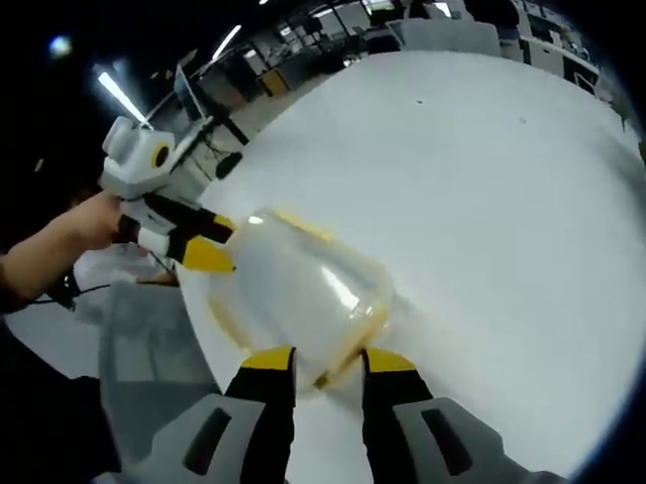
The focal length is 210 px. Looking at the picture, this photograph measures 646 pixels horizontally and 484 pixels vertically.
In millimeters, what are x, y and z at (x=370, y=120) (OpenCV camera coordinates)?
(86, -250, 356)

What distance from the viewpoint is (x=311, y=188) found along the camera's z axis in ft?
1.06

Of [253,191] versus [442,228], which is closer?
[442,228]

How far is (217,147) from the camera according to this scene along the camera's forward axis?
0.87m

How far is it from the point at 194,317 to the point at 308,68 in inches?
201.16

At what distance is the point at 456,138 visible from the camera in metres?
0.24

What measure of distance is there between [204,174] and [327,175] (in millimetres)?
901

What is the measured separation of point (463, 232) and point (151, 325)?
47.4cm

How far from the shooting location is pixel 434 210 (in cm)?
21.2

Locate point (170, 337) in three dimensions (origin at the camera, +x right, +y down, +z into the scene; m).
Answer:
(-0.268, 0.152, 0.271)

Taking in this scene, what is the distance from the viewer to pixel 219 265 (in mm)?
172

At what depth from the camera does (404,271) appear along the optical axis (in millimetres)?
197

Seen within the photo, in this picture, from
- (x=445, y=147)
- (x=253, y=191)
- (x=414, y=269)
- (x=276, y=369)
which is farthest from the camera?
(x=253, y=191)

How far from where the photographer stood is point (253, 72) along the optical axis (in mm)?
3542

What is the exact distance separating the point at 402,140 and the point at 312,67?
4.96m

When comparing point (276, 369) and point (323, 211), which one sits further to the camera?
point (323, 211)

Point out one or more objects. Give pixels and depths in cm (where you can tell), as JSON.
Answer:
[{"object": "container", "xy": [303, 292]}, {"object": "bench", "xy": [485, 202], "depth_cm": 18.5}]

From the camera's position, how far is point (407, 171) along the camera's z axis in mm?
255
